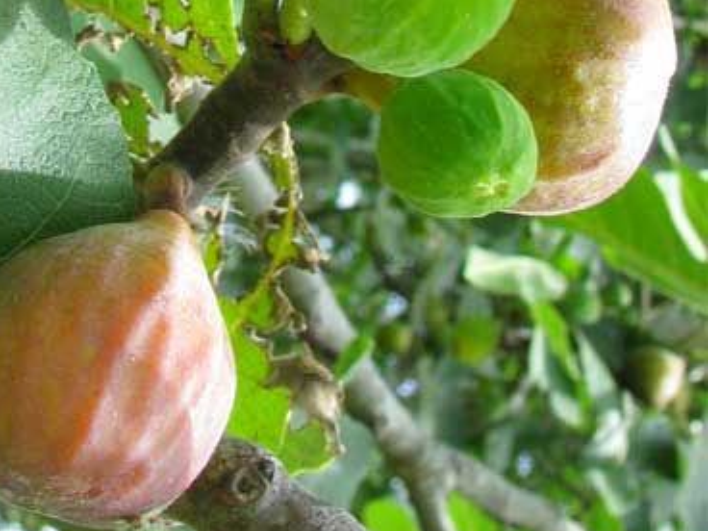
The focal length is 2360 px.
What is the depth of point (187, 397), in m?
0.372
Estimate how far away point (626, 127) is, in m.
0.379
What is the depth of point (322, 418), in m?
0.513
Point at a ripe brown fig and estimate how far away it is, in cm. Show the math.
Position in the image: (95, 372)
Endpoints: (18, 503), (179, 218)
Size in pixels = √((179 − 18)² + (503 − 218)²) = 327 px
Physical size ≈ 5.1 cm
Depth = focal length × physical size ÷ size in pixels = 2360 × 5.1 ÷ 327 = 36.8 cm
